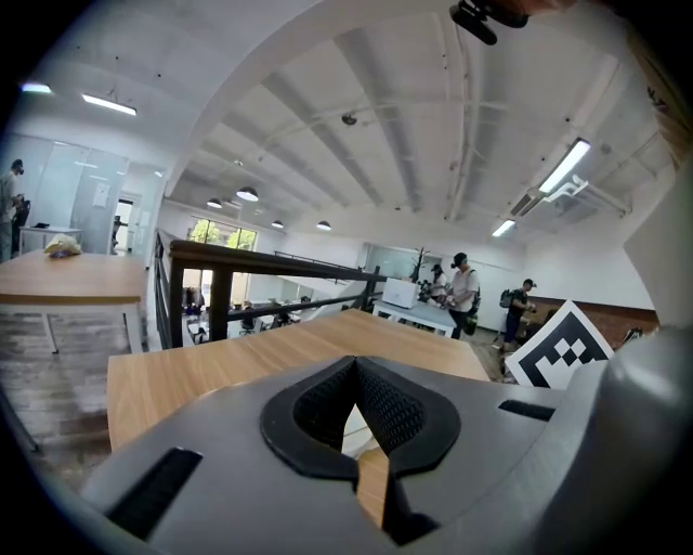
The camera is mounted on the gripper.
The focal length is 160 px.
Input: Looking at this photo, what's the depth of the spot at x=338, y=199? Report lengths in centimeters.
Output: 563
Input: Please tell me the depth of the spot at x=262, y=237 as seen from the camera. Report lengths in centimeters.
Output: 608
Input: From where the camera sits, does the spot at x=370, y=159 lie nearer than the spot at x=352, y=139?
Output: No
